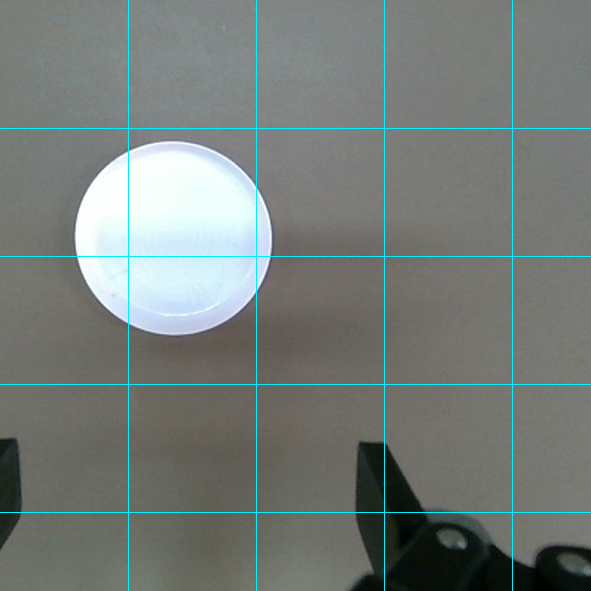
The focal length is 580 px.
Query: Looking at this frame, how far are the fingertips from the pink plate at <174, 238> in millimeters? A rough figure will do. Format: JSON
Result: {"estimate_mm": 390}
